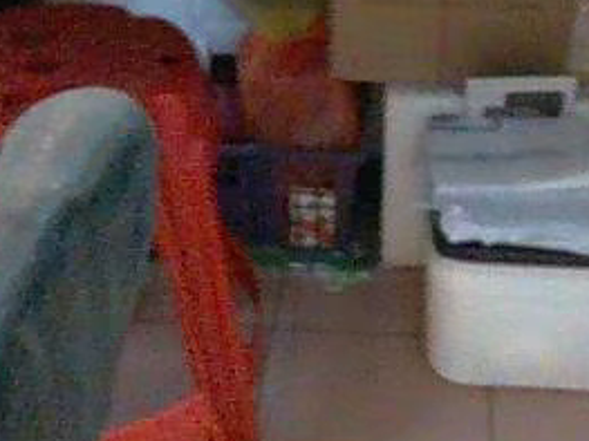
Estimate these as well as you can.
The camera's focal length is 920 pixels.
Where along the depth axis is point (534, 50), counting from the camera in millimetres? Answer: 1133
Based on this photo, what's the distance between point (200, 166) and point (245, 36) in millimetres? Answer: 447
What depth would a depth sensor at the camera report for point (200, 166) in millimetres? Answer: 861
